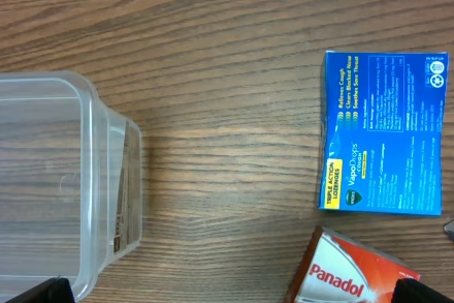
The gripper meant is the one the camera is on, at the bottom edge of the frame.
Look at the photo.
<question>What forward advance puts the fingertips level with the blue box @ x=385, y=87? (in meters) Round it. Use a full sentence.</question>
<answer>The blue box @ x=385, y=87 lies ahead of the gripper tips, along the gripper axis, by 0.16 meters.</answer>
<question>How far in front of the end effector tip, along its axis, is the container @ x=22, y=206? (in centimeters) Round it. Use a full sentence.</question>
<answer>The fingertips would draw level with the container @ x=22, y=206 after a forward move of 19 centimeters.</answer>
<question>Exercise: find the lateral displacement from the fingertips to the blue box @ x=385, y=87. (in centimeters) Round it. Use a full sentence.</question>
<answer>The left/right displacement of the blue box @ x=385, y=87 relative to the tool tip is 11 centimeters right.</answer>
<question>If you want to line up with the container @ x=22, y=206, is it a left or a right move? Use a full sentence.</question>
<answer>The lateral correction needed for the container @ x=22, y=206 is to the left.</answer>
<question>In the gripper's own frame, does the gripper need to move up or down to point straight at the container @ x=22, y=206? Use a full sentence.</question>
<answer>In the gripper's frame, the vertical direction toward the container @ x=22, y=206 is down.</answer>
